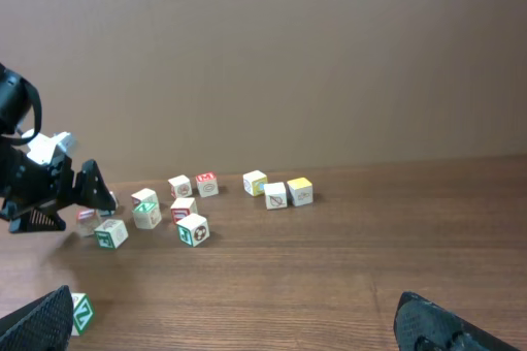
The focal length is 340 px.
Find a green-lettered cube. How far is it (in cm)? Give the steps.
Location: (85, 311)
Opposite edges: (82, 293), (83, 331)
Span in pixels = sqrt((83 - 82)**2 + (331 - 293)**2) = 38 px
Real span ~ 4.0 cm
Distance = focal length * real span / span in pixels = 340 * 4.0 / 38 = 35.8 cm
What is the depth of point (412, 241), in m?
0.397
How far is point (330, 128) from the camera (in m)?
0.589
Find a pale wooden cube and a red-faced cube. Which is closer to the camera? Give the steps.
Pale wooden cube: pixel (192, 225), depth ~ 44.2 cm
Red-faced cube: pixel (183, 206), depth ~ 48.9 cm
Depths: 44.2 < 48.9
Answer: pale wooden cube
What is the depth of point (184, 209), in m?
0.488
